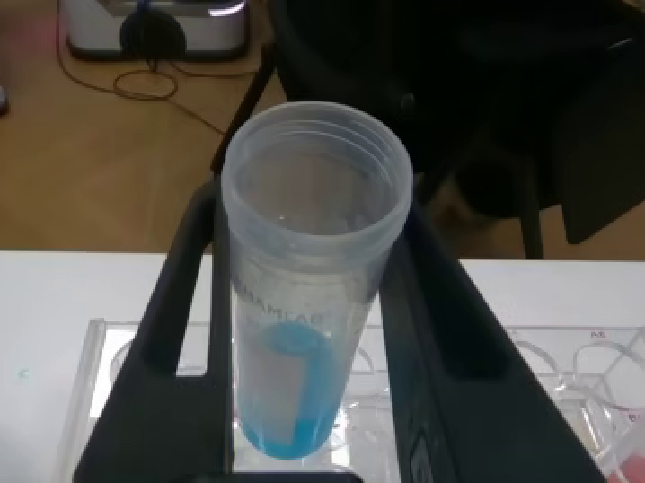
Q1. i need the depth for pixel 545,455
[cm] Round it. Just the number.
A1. 8

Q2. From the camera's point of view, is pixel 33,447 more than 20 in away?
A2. no

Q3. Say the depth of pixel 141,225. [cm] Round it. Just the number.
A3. 132

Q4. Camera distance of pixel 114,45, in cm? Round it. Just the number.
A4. 175

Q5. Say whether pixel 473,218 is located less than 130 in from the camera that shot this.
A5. yes

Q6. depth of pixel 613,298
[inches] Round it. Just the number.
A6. 14

